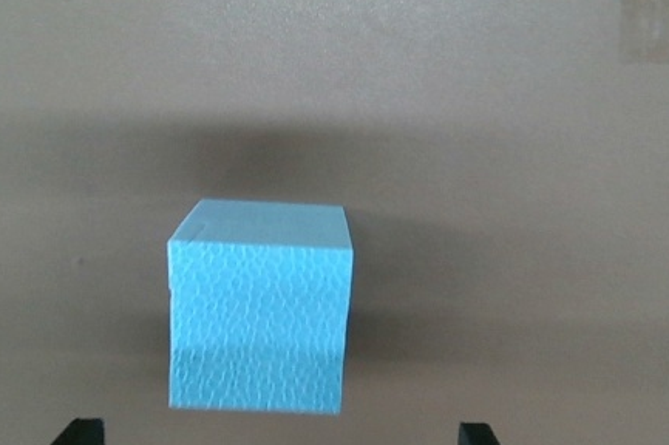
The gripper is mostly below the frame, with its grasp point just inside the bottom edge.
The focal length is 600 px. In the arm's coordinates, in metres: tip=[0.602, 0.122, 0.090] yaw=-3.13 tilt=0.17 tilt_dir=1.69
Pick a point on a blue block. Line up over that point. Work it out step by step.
Blue block: at (258, 308)
Going straight down, the gripper lands at: (289, 352)
Offset right in the picture ≈ -0.011 m
Offset up in the picture ≈ 0.016 m
Picture right, in the arm's axes = (cos(yaw), sin(yaw)) = (cos(-3.13), sin(-3.13)) = (-1.000, -0.012)
Picture up, in the arm's axes = (-sin(yaw), cos(yaw)) = (0.012, -1.000)
Move = offset right · picture right + offset up · picture up = -0.011 · (-1.000, -0.012) + 0.016 · (0.012, -1.000) = (0.011, -0.016) m
New position = tip + move = (0.602, 0.122) + (0.011, -0.016) = (0.613, 0.106) m
Distance to move = √(0.011² + (-0.016)²) = 0.019 m
Lined up before the move (within 0.02 m)? 0.019 < 0.02, so yes
